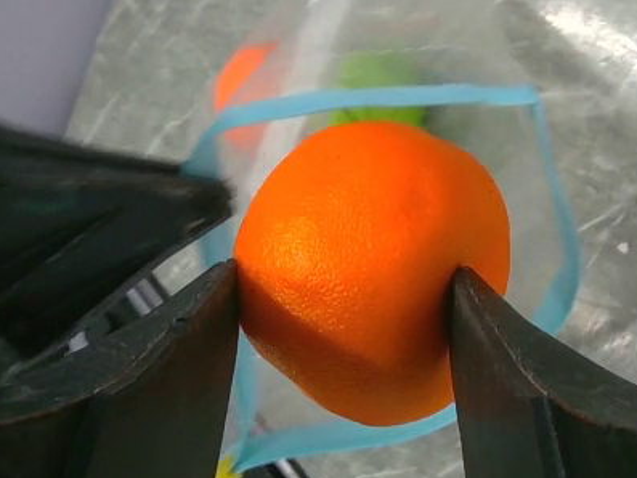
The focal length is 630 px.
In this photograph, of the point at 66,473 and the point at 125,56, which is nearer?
the point at 66,473

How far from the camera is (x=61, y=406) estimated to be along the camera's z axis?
0.071 meters

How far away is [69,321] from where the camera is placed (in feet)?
0.661

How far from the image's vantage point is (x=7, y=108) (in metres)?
0.643

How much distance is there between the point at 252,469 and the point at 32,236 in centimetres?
33.7

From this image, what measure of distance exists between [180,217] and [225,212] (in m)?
0.015

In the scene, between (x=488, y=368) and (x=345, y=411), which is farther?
(x=345, y=411)

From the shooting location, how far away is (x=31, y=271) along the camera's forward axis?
0.192 metres

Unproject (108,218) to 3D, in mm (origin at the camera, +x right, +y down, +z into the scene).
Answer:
(-63, -6, 195)

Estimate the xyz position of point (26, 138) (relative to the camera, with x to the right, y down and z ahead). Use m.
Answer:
(-0.087, -0.030, 0.192)

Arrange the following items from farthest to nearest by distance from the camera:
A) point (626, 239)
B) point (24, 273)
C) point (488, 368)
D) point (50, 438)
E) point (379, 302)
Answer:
point (626, 239) > point (24, 273) > point (379, 302) > point (488, 368) > point (50, 438)

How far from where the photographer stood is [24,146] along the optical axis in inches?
7.42

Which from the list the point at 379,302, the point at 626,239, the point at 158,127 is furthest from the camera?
the point at 158,127

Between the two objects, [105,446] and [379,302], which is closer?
[105,446]

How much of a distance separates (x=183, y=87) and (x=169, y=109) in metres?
0.027

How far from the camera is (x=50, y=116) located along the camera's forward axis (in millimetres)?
674

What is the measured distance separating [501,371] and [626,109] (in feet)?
0.833

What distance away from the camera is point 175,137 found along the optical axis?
54.0cm

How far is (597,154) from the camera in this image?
0.305 metres

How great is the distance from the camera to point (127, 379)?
0.085 meters

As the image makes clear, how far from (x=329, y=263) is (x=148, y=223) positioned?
0.091 m

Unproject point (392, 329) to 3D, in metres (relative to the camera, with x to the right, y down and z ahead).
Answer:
(0.015, 0.019, 0.132)

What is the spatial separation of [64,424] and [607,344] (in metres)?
0.294
